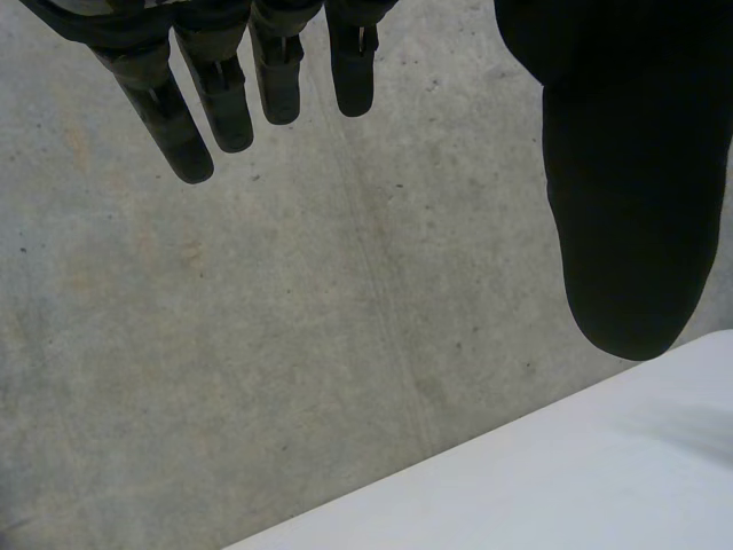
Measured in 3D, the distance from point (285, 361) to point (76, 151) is 0.398 meters.
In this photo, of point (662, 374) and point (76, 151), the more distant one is point (662, 374).
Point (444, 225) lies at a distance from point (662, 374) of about 0.455 meters.
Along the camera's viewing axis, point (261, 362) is 0.647 meters out.
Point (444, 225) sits 0.727 meters from the camera.
